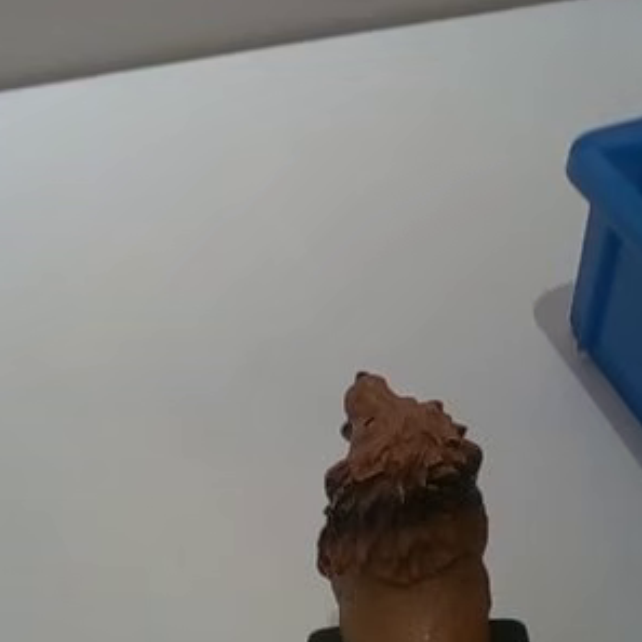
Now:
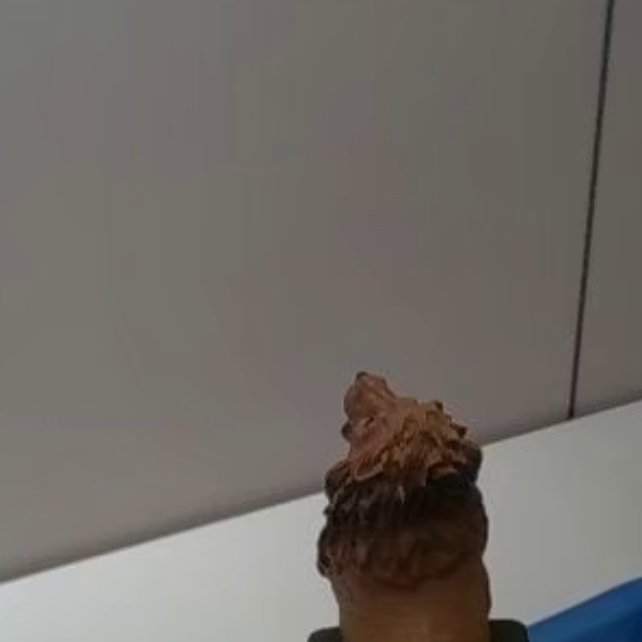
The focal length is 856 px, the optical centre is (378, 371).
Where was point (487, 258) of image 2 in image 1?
out of view
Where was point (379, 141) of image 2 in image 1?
out of view
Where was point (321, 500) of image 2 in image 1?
[467, 20]
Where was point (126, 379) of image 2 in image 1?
out of view
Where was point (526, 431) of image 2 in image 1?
out of view
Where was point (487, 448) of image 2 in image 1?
out of view
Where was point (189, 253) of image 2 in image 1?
out of view
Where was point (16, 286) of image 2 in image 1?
out of view
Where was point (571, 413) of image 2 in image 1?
out of view
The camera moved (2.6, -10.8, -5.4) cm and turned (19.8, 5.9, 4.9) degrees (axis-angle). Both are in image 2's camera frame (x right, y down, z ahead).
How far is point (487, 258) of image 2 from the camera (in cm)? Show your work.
In image 1: out of view, so can't triangulate
Depth ≈ 55.9 cm
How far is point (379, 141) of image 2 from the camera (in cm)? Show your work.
In image 1: out of view, so can't triangulate
Depth ≈ 49.0 cm
